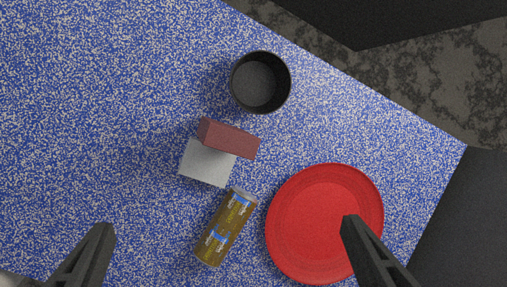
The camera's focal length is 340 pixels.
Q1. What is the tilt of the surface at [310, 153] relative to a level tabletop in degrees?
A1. 0 deg.

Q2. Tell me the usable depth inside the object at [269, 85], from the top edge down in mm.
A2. 50 millimetres.

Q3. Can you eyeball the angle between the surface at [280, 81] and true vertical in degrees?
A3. 17 deg.

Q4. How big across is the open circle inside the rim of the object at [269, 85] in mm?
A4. 96 millimetres.

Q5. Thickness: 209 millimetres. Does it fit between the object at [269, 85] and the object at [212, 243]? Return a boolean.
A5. False

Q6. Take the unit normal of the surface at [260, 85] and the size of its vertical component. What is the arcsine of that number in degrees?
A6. 90 deg.

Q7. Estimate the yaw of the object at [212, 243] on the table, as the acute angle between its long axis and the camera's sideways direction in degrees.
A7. 58 deg.

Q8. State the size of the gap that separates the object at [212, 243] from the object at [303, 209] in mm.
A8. 27 millimetres.

